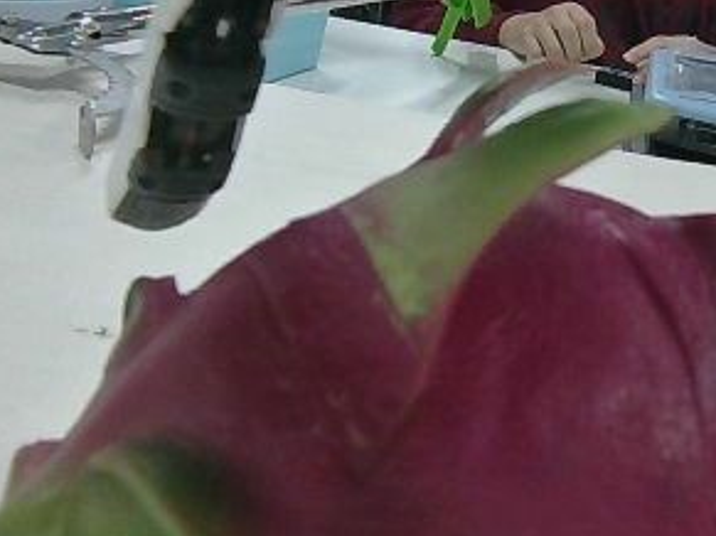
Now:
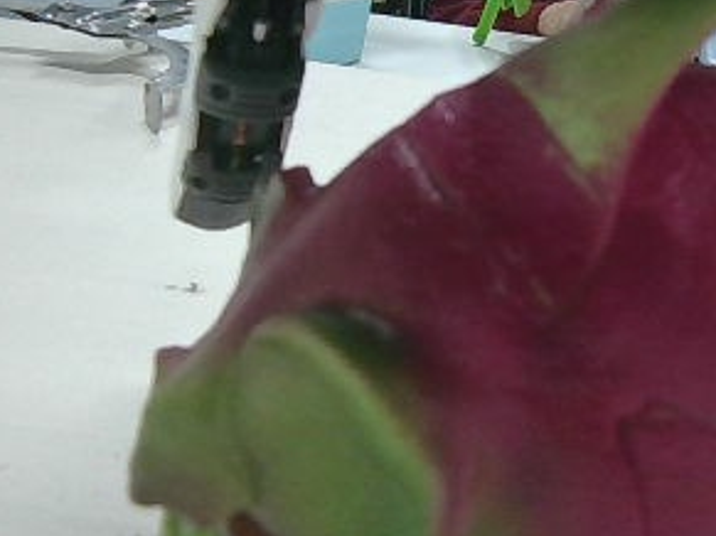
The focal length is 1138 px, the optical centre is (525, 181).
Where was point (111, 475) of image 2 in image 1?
hidden
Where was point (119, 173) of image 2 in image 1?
[45, 202]
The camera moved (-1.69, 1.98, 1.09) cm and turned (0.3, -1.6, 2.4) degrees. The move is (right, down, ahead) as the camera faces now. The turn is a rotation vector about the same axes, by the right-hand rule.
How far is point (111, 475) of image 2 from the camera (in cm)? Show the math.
Same point in image 1: hidden, so can't triangulate
Depth: about 22.4 cm
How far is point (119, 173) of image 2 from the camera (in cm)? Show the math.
Same point in image 1: (45, 202)
Lens distortion: small
Corrected for the turn = (45, 202) rotated by (-0.3, 1.6, -2.4) degrees = (83, 227)
Disparity in y = 227 - 173 = 54 px
Pixels from centre = 227 - 181 = 46 px
Depth = (focal length * move down - pixels from centre * move ahead) / disparity = (1138 * 1.98 - 46 * 1.09) / 54 = (2253.24 - 50.14) / 54 = 2203.1 / 54 = 40.8 cm
